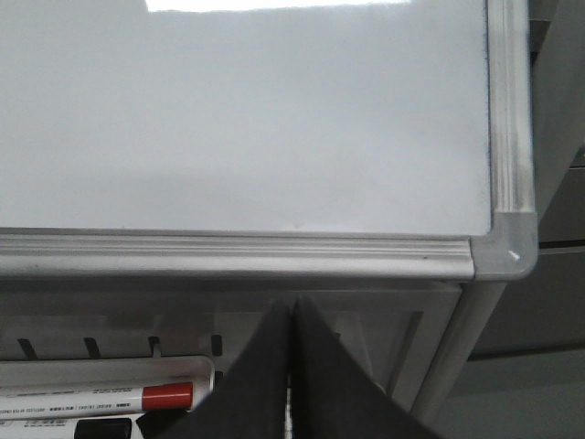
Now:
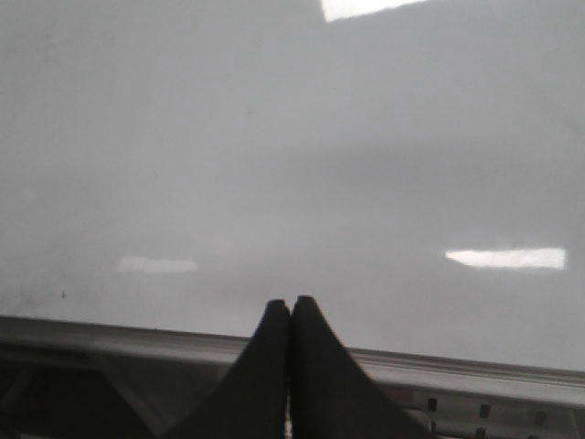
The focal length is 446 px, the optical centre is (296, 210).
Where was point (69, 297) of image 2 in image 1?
out of view
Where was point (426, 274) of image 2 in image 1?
[191, 121]
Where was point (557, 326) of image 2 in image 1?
[341, 179]
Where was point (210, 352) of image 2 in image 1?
out of view
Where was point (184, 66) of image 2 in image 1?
out of view
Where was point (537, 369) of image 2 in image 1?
[320, 232]
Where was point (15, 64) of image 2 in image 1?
out of view
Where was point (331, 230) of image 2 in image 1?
[58, 59]
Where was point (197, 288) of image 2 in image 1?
out of view
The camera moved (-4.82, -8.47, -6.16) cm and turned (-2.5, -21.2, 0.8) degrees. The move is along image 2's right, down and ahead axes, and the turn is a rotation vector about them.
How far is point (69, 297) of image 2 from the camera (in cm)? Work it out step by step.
Match in image 1: out of view, so can't triangulate
Depth ≈ 32.8 cm
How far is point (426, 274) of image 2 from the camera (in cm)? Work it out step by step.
Match in image 1: (191, 121)
Lens distortion: small
With the camera's turn undone = (191, 121) rotated by (2.5, 21.2, -0.8) degrees = (357, 102)
Disparity in y = 102 − 274 = -172 px
Pixels from centre = 102 − 210 = -108 px
Depth = (focal length × move down − pixels from centre × move ahead) / disparity = (446 × (-8.47) − (-108) × (-6.16)) / (-172) = (-3777.62 − 665.28) / (-172) = -4442.9 / (-172) = 25.8 cm
